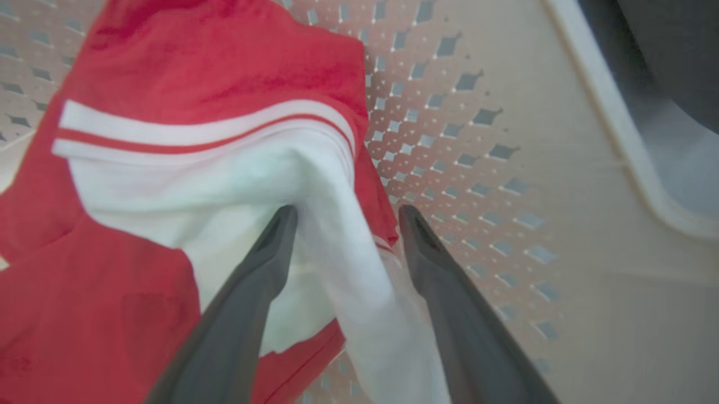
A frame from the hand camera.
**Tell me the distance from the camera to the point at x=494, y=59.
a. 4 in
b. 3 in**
b

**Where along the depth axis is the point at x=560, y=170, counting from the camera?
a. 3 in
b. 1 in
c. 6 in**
a

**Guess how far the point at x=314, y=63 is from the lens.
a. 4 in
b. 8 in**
a

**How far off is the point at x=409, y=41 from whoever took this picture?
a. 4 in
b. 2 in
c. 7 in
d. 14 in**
a

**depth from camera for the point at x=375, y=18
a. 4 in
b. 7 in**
a

